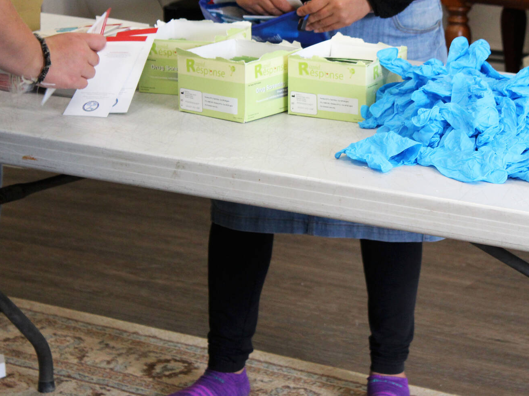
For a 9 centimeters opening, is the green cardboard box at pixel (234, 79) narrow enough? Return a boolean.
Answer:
False
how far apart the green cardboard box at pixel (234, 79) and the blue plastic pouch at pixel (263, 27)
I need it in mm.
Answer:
~299 millimeters
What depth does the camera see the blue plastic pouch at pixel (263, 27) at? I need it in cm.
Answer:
~236.8 centimeters
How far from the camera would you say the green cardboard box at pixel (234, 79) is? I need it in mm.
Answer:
~2090 millimeters
